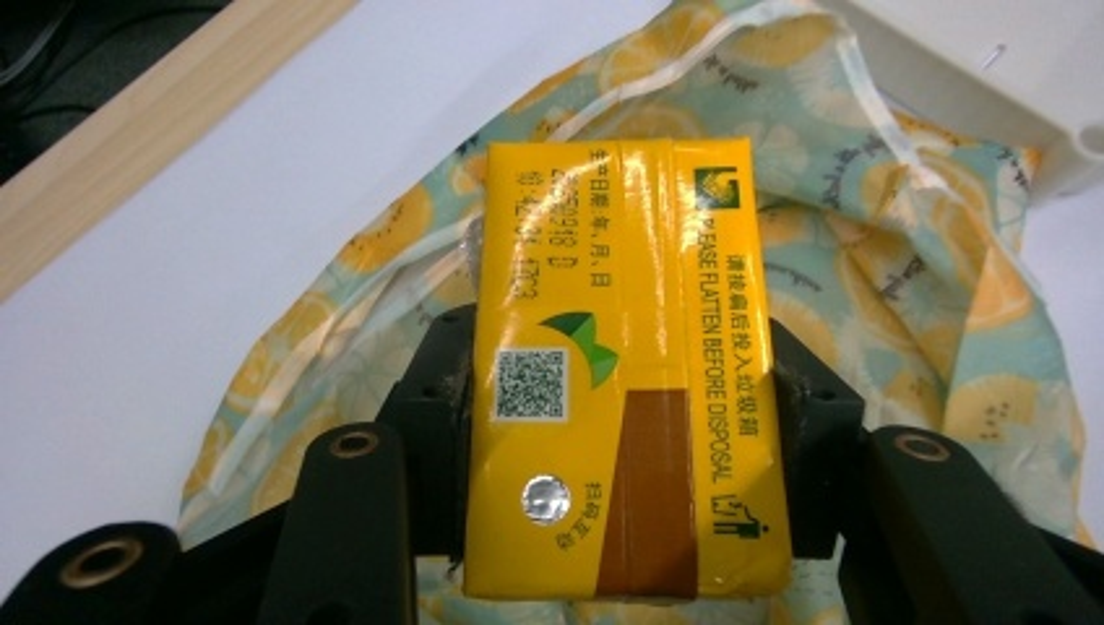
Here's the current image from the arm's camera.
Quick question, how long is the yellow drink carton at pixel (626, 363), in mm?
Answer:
Around 66 millimetres, longest side.
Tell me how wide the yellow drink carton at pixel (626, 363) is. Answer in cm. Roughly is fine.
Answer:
4 centimetres, roughly.
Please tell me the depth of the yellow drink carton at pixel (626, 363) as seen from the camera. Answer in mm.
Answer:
It's 80 millimetres away.
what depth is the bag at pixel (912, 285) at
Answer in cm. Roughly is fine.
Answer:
It's roughly 19 centimetres from the lens.
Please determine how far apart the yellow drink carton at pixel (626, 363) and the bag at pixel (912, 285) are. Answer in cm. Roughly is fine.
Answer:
Just about 16 centimetres.
